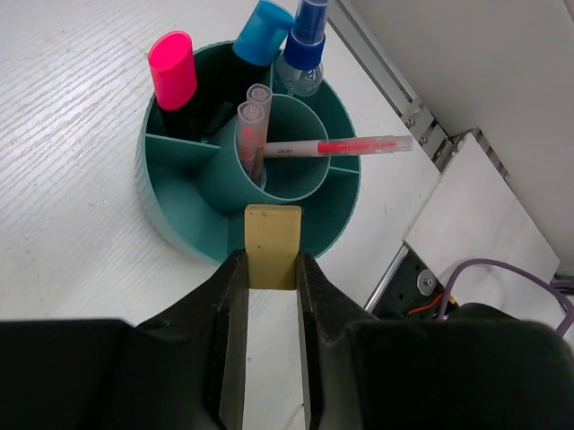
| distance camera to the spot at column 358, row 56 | 409 mm |
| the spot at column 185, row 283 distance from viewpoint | 285 mm |
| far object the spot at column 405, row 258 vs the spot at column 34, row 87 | the spot at column 405, row 258 |
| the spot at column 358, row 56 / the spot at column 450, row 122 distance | 165 mm |
